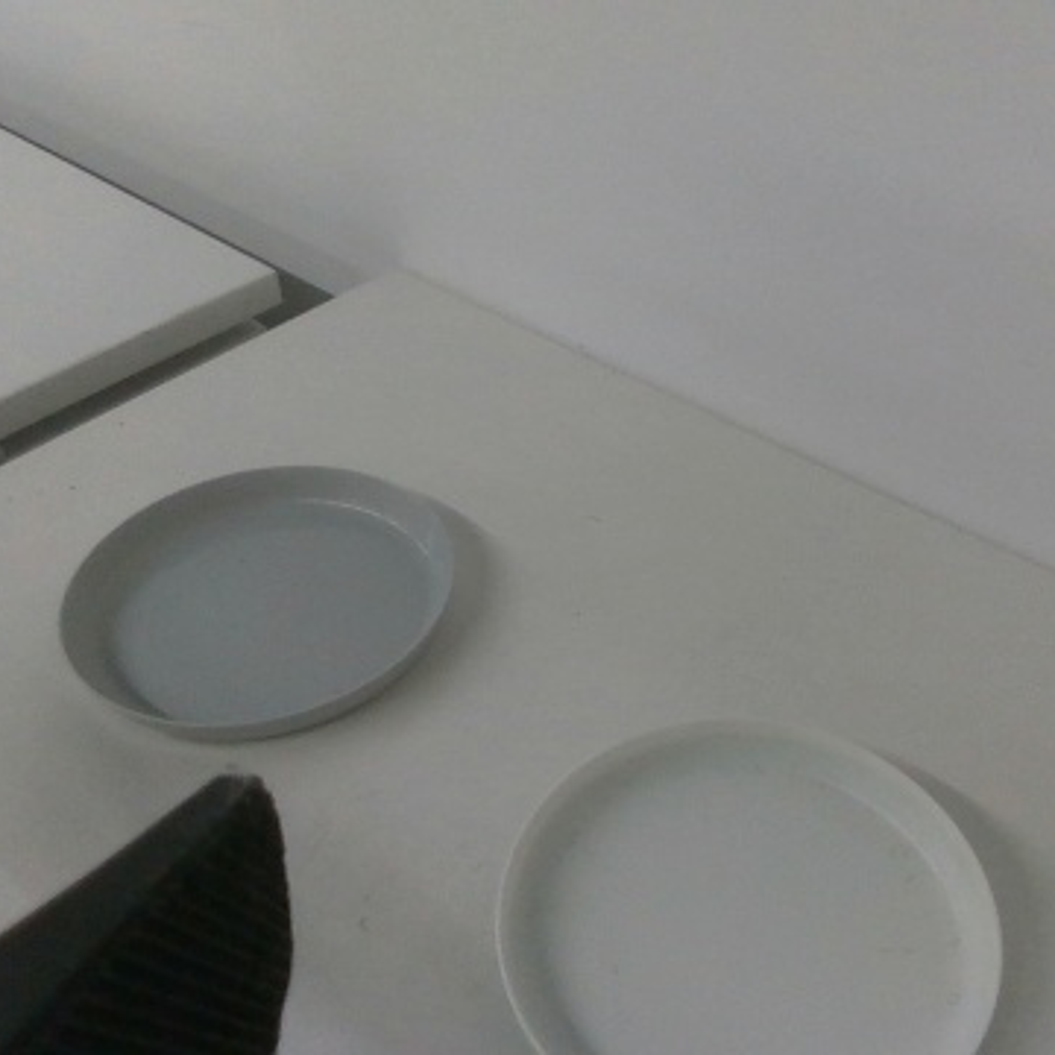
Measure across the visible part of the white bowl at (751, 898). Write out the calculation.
Real span: about 19.0 cm
Edge pixels: (505, 887), (989, 887)
Span in the image = 989 - 505 = 484 px
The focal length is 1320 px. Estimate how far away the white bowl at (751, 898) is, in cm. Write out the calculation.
Depth = focal length * real span / span in the image = 1320 * 19.0 / 484 = 51.8 cm
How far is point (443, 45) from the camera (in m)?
0.78
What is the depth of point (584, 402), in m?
0.79
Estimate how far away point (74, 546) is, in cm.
69.3
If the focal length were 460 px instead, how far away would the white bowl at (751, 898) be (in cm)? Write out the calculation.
Depth = focal length * real span / span in the image = 460 * 19.0 / 484 = 18.1 cm
